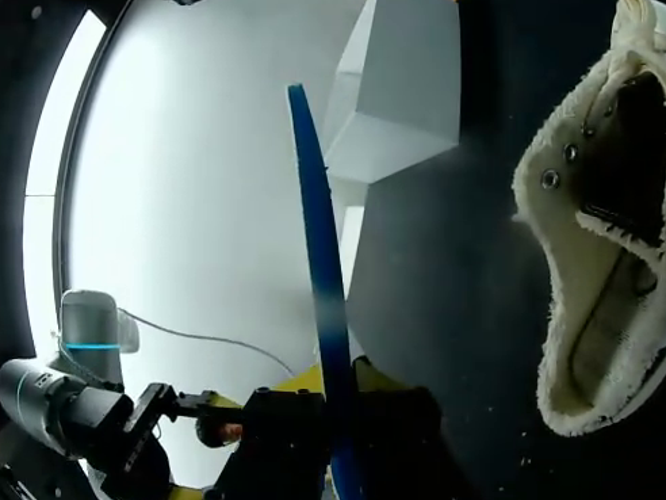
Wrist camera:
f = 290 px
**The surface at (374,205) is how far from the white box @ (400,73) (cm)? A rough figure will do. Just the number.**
37

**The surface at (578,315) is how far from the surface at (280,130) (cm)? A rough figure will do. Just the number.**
159

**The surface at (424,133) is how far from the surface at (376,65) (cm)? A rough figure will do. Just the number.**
11

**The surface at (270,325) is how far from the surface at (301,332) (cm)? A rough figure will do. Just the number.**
19

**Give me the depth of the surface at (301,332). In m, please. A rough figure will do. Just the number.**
1.66

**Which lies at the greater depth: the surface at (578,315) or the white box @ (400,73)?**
white box @ (400,73)

